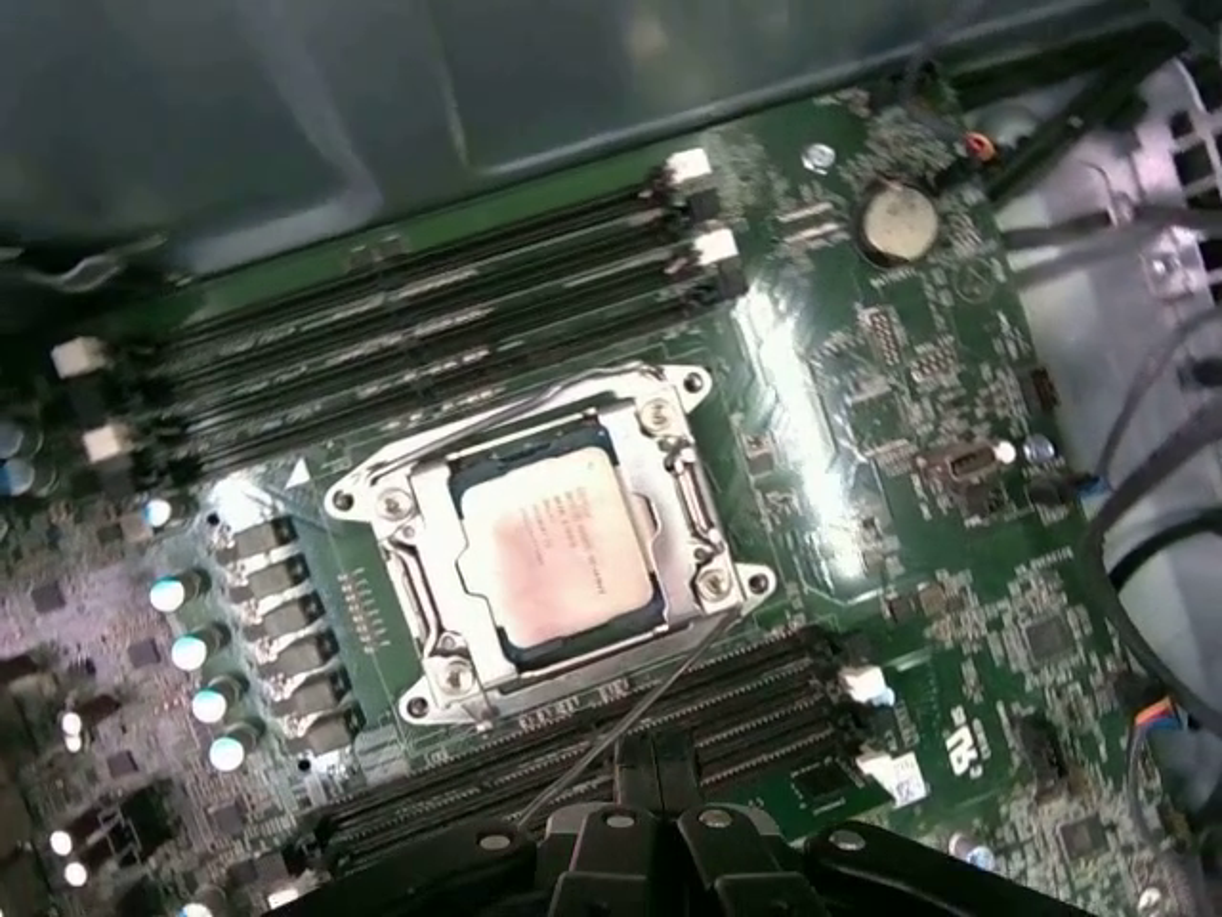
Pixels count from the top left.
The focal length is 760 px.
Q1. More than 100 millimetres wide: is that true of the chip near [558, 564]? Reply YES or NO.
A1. NO

